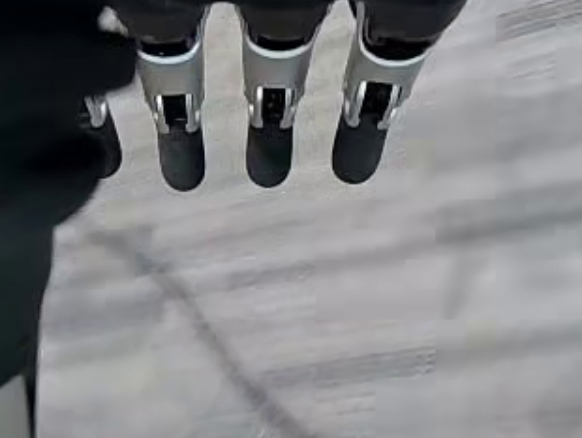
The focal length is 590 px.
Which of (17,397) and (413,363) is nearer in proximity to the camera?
(17,397)

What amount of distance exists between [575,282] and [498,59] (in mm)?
249

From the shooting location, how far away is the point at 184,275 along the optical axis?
69.8 centimetres

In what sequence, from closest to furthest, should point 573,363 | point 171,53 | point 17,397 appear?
point 17,397 < point 171,53 < point 573,363

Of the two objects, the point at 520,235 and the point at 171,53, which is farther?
the point at 520,235

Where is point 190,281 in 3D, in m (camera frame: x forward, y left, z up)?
(0.695, 0.120, -0.073)

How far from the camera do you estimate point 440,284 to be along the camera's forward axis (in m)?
0.636

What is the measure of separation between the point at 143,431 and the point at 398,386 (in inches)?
11.76

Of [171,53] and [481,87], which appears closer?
[171,53]

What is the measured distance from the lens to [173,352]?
67.5 centimetres

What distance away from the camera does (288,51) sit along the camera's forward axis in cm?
14.4

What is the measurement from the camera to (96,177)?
0.067 meters

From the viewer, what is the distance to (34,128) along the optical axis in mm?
54

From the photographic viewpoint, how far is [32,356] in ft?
0.228

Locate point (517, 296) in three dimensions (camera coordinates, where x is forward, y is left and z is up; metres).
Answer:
(0.620, -0.225, -0.079)

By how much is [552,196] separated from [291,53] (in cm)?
55.9

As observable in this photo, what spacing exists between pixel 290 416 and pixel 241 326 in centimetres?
11.6

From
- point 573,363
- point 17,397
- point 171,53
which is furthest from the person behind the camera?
point 573,363

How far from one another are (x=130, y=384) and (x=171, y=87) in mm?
596

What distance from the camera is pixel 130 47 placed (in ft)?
0.215

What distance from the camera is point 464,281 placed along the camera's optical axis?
63.3cm

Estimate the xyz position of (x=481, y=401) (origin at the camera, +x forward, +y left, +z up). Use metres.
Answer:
(0.597, -0.191, -0.183)

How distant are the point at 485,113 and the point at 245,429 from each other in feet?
1.395
